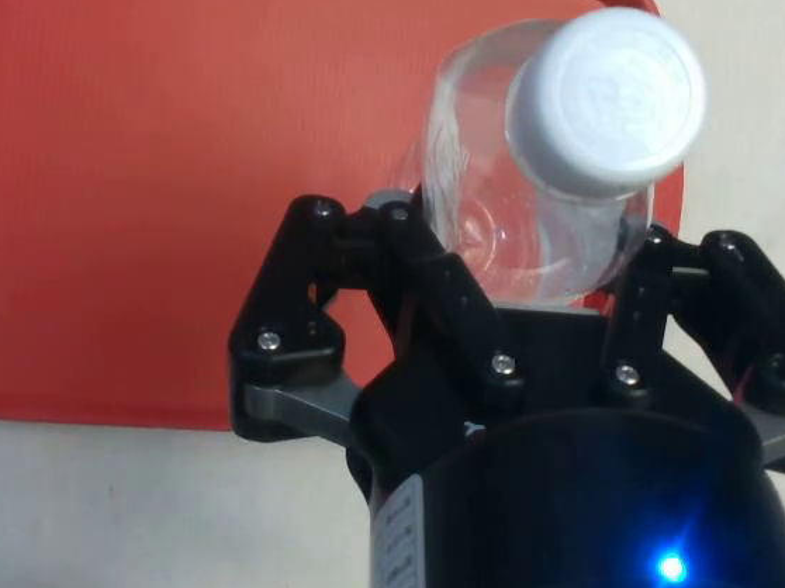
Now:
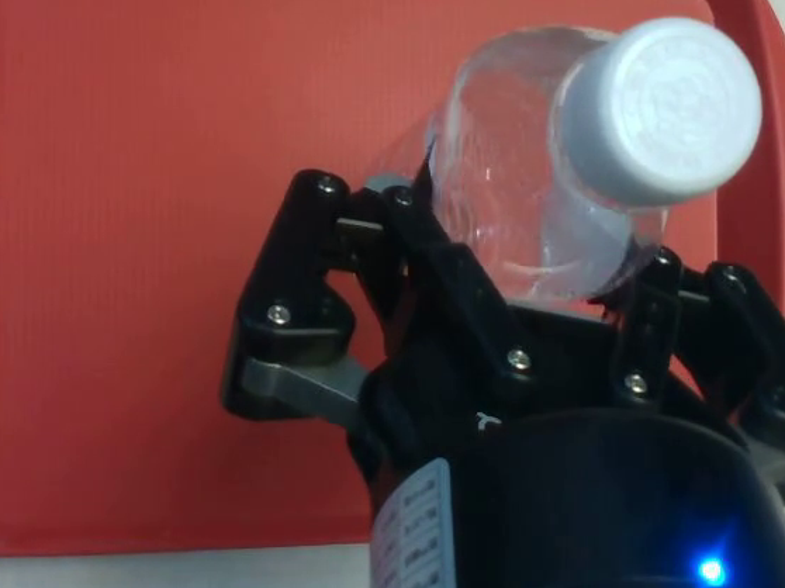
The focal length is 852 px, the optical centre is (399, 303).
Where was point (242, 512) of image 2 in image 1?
[186, 400]
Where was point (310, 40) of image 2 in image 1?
[287, 1]
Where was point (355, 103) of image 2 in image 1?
[319, 63]
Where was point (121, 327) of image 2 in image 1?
[96, 231]
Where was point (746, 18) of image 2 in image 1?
hidden
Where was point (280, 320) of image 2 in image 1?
moved
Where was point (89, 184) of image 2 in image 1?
[79, 103]
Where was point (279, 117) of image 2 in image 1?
[252, 66]
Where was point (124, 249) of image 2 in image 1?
[105, 164]
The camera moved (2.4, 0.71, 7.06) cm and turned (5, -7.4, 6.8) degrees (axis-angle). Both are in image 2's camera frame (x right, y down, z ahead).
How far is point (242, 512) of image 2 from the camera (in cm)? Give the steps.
Same point in image 1: (186, 400)
Lens distortion: small
With the camera's turn undone = (186, 400) rotated by (-5, 7.4, -6.8) degrees = (315, 491)
Disparity in x = 315 - 242 = 73 px
Pixels from centre = 315 - 399 = -84 px
Depth = (focal length * move right - pixels from centre * move ahead) / disparity = (852 * 2.4 - (-84) * 7.06) / 73 = (2044.8 - (-593.04)) / 73 = 2637.84 / 73 = 36.1 cm
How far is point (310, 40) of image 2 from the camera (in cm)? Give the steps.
Same point in image 1: (287, 1)
Lens distortion: small
With the camera's turn undone = (287, 1) rotated by (-5, 7.4, -6.8) degrees = (370, 93)
Disparity in x = 370 - 310 = 60 px
Pixels from centre = 370 - 399 = -29 px
Depth = (focal length * move right - pixels from centre * move ahead) / disparity = (852 * 2.4 - (-29) * 7.06) / 60 = (2044.8 - (-204.74)) / 60 = 2249.54 / 60 = 37.5 cm
